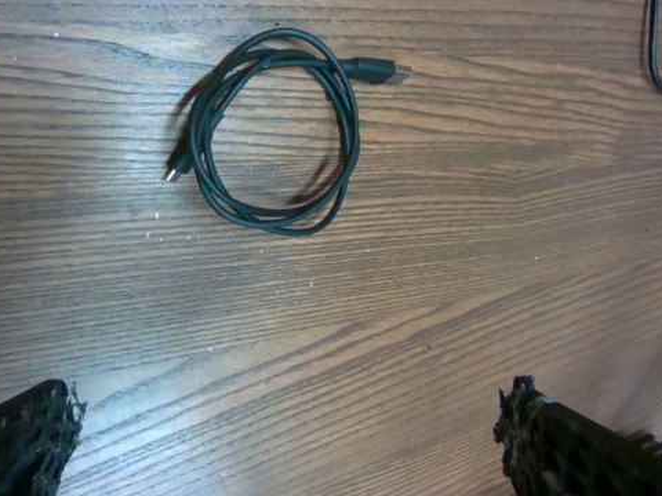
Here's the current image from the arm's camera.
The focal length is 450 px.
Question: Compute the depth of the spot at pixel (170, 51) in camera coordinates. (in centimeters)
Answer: Maybe 20.3 cm.

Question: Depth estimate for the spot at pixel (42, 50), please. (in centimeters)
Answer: Estimated at 17.8 cm.

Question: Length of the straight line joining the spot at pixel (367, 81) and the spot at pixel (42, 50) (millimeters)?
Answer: About 160 mm apart.

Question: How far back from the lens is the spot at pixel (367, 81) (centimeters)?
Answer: Roughly 25.3 cm from the viewpoint.

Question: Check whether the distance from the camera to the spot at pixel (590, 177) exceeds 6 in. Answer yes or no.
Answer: yes

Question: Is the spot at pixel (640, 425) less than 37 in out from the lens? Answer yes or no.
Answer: yes

